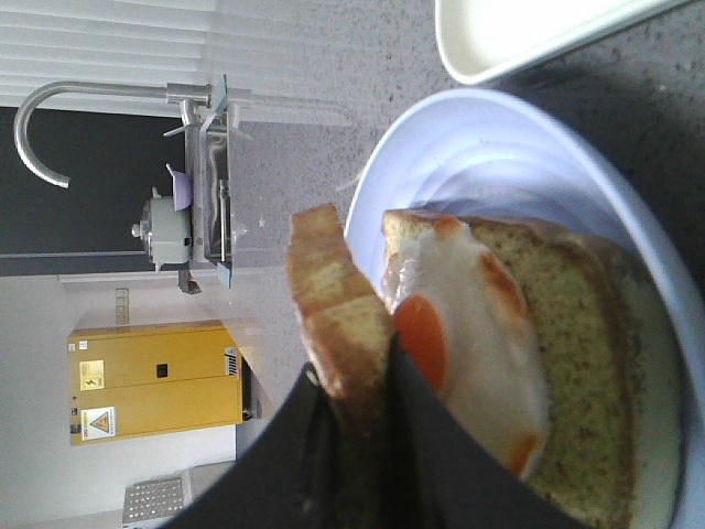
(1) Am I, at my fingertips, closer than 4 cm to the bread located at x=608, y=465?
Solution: no
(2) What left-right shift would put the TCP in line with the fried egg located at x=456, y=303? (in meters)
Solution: It comes to 0.033 m right.
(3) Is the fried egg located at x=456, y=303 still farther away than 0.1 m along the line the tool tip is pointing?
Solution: no
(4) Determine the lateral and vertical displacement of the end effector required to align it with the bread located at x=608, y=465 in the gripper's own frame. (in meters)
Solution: Move the gripper 0.061 m right and 0.027 m down.
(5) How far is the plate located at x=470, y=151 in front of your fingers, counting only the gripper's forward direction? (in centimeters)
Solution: Close to 12.0 cm.
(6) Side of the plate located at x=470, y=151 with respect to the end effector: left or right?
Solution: The plate located at x=470, y=151? right.
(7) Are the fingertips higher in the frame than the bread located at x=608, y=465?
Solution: Yes.
